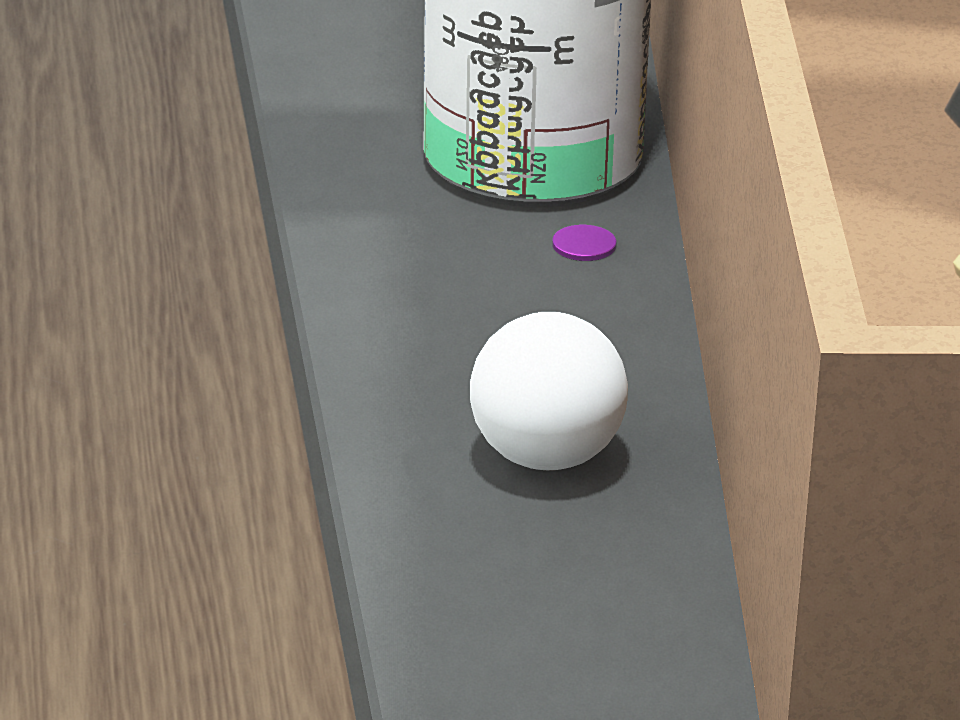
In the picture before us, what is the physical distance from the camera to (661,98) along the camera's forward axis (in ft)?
3.061

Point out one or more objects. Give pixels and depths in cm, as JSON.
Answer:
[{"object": "coin", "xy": [584, 242], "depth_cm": 85.4}]

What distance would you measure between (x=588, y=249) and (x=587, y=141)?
0.113ft

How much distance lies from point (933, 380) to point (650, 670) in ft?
0.444

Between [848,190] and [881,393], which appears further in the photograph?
[848,190]

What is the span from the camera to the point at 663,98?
92.6 centimetres

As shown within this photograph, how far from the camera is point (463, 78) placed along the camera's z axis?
0.859 metres

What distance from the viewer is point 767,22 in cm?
70.5

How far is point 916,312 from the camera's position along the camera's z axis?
822mm

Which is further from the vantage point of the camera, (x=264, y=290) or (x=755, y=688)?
(x=264, y=290)

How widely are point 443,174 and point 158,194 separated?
1.940 m

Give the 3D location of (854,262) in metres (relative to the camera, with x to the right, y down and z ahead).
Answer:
(0.106, -0.028, 0.845)

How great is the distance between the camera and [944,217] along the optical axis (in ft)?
2.851

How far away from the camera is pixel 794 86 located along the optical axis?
67.6cm

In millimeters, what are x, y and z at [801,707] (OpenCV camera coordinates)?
(67, 72, 621)

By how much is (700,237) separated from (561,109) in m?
0.071

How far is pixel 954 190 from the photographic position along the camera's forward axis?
88.3 cm
